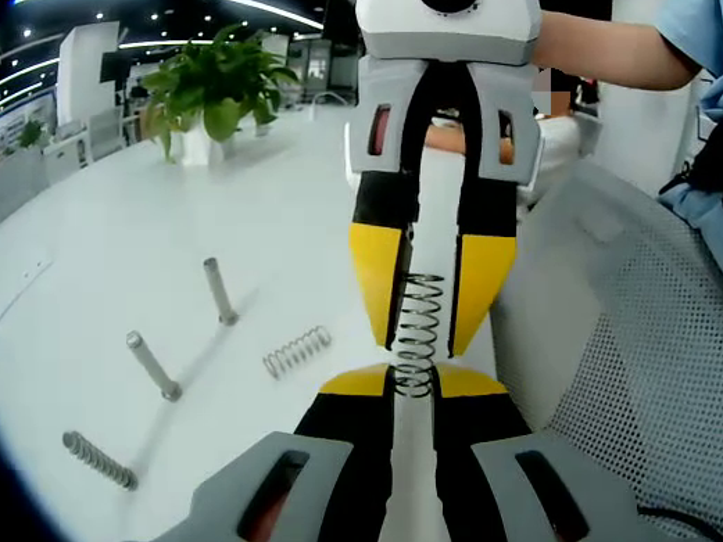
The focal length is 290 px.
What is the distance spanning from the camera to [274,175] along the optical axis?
1.688ft

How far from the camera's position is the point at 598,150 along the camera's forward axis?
1.414 meters

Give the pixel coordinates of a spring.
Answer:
(419, 318)

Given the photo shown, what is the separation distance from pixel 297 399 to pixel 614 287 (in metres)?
0.238

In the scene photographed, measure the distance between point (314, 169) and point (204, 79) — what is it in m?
0.297

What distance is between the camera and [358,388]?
0.309ft

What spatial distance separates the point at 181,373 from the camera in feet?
0.599

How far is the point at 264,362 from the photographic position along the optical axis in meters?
0.197

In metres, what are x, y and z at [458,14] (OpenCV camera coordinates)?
(0.034, -0.100, 0.078)

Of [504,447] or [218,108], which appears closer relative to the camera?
[504,447]

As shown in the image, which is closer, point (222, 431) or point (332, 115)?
point (222, 431)

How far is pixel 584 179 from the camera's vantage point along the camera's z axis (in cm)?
20.3

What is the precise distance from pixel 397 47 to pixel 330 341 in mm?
198

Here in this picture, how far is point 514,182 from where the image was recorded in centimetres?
9.8

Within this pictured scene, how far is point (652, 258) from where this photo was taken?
0.127m

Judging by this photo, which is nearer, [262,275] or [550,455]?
[550,455]

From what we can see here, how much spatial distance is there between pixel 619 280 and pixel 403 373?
174 mm

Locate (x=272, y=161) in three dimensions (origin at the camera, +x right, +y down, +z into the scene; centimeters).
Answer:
(-19.9, -23.1, 58.7)
